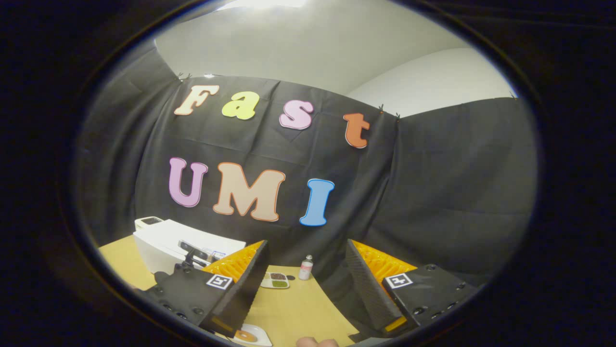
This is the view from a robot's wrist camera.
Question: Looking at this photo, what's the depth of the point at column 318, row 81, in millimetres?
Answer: 2115 millimetres.

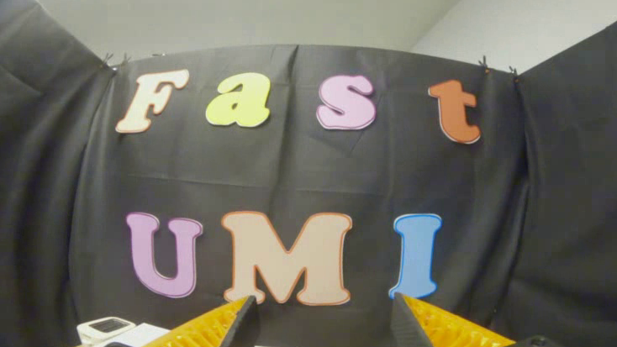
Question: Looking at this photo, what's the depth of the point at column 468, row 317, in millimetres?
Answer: 693 millimetres.

